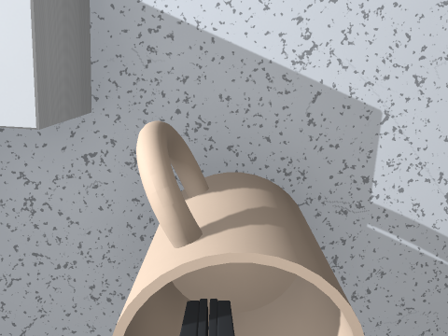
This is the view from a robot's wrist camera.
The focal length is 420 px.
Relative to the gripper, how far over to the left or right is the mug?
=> Around 0.7 centimetres to the right.
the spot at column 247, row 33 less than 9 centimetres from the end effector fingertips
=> No.
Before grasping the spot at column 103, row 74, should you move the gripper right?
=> No.
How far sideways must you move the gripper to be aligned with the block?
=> 6.1 centimetres to the left.
